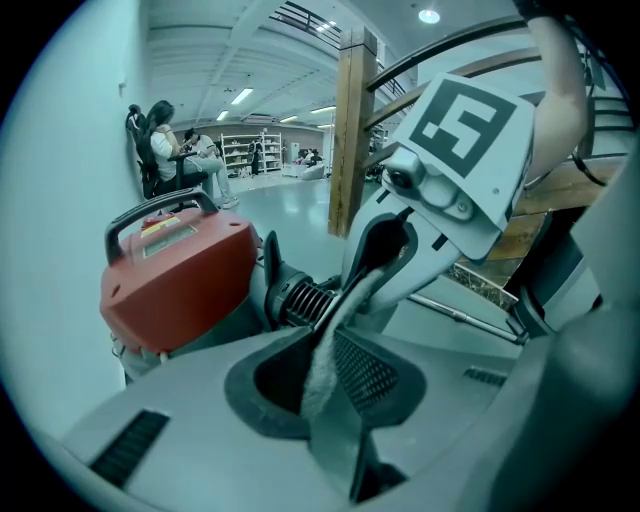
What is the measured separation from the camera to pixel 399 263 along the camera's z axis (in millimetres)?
115

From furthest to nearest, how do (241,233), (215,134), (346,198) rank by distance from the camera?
1. (215,134)
2. (346,198)
3. (241,233)

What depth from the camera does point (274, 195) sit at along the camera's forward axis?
1999 mm

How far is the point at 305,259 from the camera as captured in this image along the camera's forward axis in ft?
2.70

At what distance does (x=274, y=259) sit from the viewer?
146 mm

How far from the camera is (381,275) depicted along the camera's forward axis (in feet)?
0.46

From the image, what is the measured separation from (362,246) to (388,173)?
0.232 feet

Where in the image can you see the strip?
[321,378]

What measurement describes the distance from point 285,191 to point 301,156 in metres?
4.17

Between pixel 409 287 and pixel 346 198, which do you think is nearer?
pixel 409 287

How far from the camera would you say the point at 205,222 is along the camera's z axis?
0.15m

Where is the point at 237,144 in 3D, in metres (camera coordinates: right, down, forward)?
(-3.021, -4.084, 4.441)

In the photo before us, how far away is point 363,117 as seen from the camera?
59.6cm

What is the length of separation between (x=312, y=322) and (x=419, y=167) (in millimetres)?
147

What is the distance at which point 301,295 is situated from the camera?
0.441 ft

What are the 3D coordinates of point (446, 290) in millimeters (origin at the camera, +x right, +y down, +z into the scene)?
(652, 185, 627)

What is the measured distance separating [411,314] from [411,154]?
2.099 ft

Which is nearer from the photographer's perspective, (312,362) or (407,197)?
(312,362)
